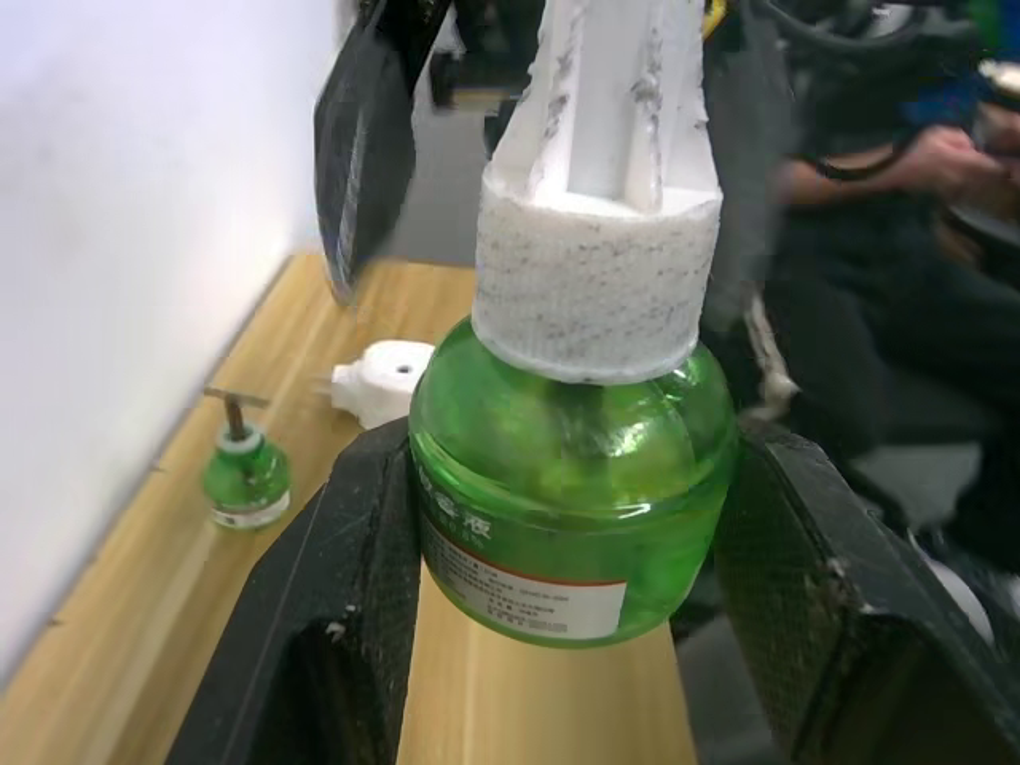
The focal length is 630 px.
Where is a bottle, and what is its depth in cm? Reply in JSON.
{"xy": [246, 478], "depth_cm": 30.8}
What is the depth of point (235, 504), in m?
0.311
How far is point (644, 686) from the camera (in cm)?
28.4
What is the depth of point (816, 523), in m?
0.065
